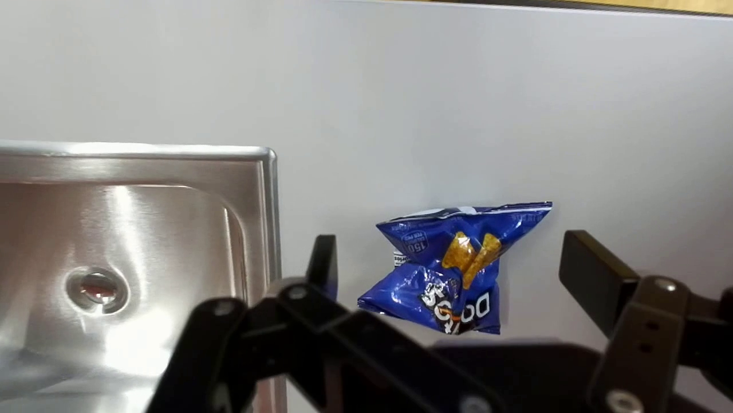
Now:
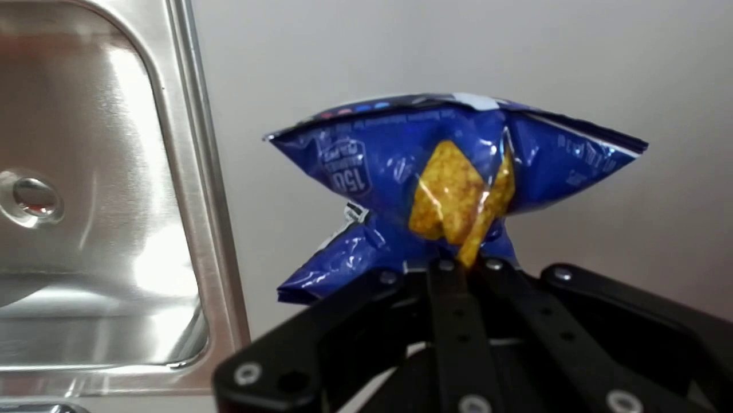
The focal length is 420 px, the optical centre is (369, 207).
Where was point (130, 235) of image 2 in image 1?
hidden
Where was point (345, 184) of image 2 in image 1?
moved
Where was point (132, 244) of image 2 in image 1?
hidden
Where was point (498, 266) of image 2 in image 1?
on the gripper
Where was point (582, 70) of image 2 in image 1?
[536, 243]
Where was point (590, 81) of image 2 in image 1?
[541, 249]
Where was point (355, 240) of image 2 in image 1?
moved
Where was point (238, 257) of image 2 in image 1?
hidden
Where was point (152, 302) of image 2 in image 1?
hidden
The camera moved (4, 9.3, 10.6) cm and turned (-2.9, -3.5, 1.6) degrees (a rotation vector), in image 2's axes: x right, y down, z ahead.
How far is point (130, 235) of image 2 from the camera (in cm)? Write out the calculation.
In image 1: hidden, so can't triangulate
Estimated depth ≈ 31.6 cm
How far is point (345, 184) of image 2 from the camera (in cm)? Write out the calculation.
In image 1: it moved, so can't triangulate
Estimated depth ≈ 13.9 cm
